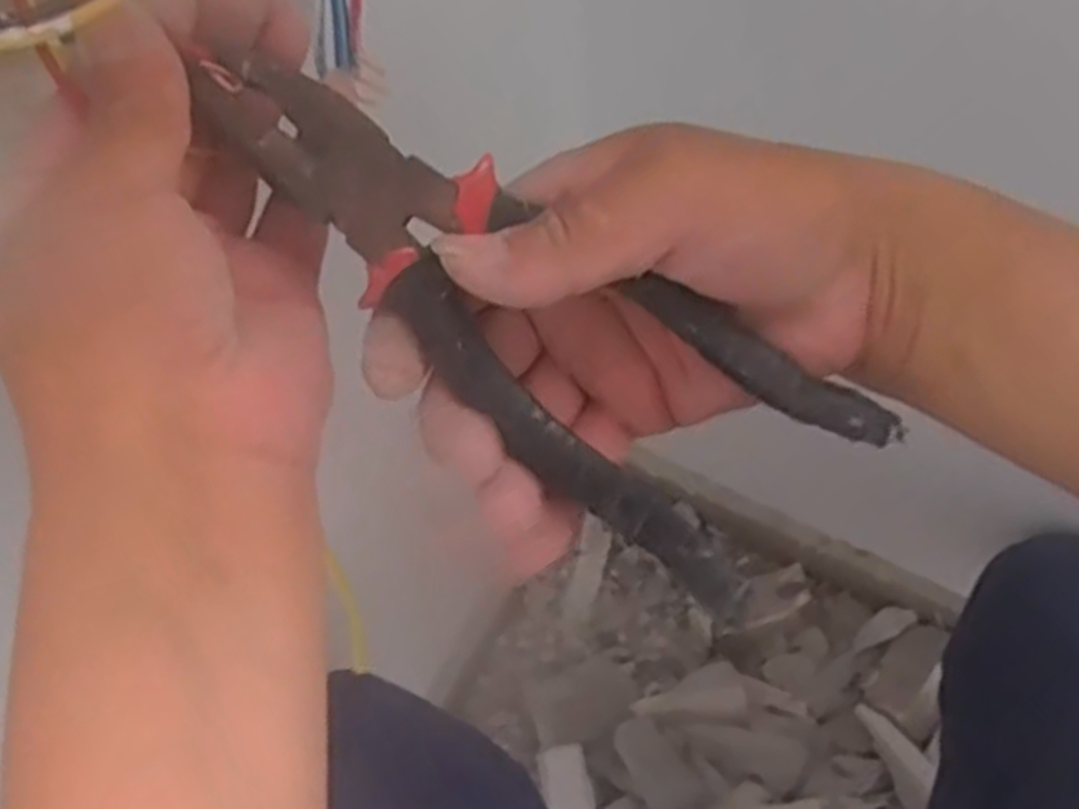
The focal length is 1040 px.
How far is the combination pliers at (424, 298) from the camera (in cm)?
28.3
